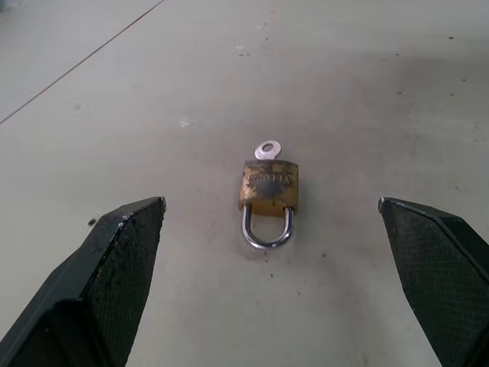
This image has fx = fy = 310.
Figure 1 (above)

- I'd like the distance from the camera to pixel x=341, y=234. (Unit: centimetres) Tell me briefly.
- That's 11.7 cm.
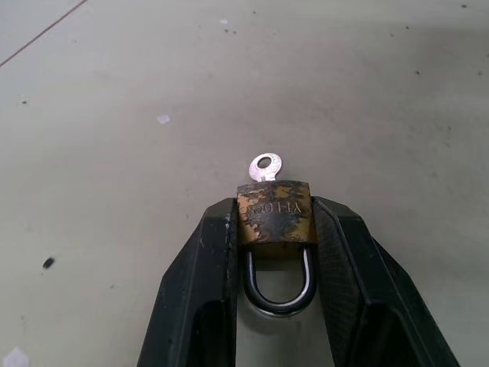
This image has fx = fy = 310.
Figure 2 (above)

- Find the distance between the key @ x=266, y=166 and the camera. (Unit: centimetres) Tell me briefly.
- It's about 11.4 cm away.
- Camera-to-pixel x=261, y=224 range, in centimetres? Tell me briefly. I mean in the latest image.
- Close to 8.9 cm.
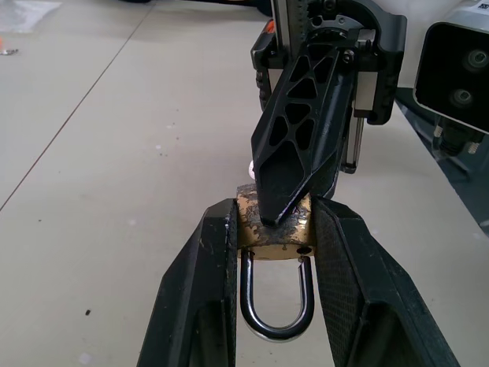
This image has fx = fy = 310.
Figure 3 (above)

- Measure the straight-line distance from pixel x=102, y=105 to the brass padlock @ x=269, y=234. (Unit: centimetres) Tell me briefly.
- Around 31.7 cm.
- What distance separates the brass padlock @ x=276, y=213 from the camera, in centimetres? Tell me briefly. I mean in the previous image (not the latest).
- I'd estimate 9.0 cm.
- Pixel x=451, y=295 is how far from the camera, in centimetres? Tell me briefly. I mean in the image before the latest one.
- It's about 8.3 cm away.
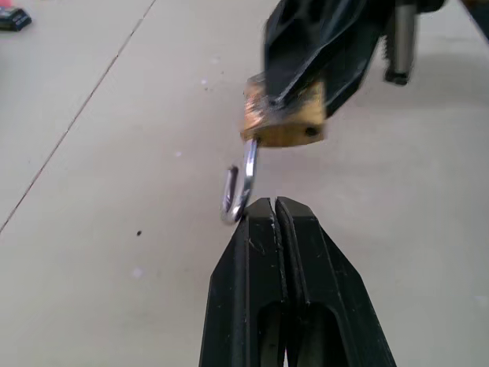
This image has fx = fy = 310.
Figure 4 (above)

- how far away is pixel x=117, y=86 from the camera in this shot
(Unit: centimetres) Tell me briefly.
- The camera is 29.0 cm from pixel x=117, y=86.
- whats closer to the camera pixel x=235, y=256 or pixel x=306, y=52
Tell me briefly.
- pixel x=235, y=256
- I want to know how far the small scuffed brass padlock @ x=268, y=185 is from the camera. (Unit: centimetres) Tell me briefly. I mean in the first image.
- Around 12.5 cm.
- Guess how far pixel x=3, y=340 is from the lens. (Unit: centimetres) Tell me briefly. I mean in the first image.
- About 5.0 cm from the camera.
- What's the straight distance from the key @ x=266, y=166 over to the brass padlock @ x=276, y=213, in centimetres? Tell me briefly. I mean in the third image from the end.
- Best guess: 2.8 cm.
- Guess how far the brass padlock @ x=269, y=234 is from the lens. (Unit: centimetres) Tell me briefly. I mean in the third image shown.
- 8.9 cm from the camera.
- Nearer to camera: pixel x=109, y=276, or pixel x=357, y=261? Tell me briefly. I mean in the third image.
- Pixel x=357, y=261 is the nearer one.
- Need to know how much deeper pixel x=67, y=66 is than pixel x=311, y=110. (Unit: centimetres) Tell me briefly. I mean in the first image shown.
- Just about 3.7 cm.
